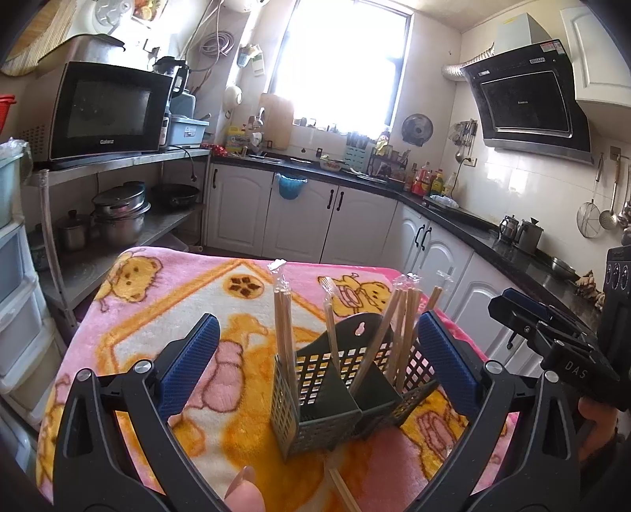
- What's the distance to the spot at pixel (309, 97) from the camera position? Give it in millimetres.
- 1802 mm, roughly.
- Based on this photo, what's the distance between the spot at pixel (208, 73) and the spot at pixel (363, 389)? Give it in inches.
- I get 76.5 in.
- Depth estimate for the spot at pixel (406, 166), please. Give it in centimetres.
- Roughly 187.1 cm.
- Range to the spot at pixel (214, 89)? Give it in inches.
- Its depth is about 54.2 in.
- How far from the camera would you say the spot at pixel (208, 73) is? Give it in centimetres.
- 127.3 cm or so.
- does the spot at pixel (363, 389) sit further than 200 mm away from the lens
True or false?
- True.
